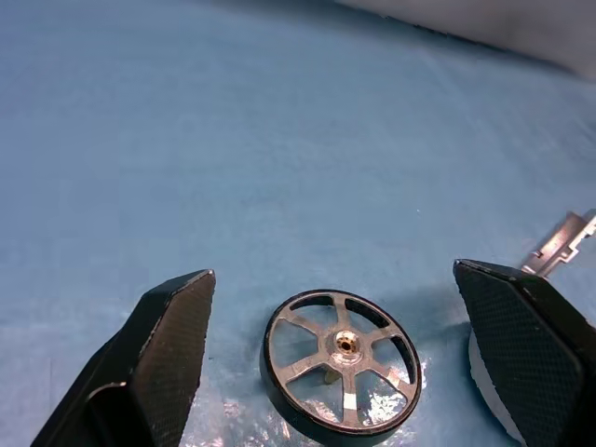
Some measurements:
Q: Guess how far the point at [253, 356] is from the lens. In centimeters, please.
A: Its depth is about 20.1 cm.
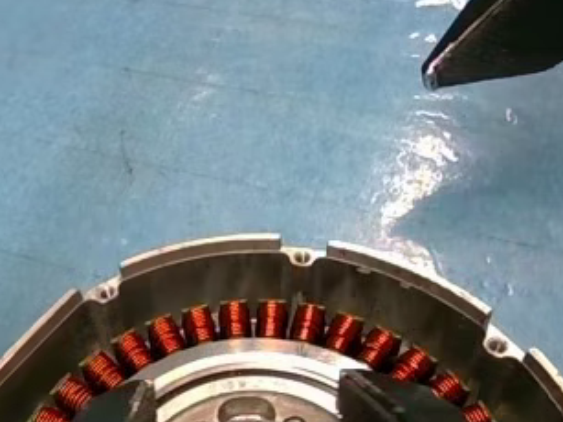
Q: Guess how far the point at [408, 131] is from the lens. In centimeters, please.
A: Its depth is about 20.3 cm.
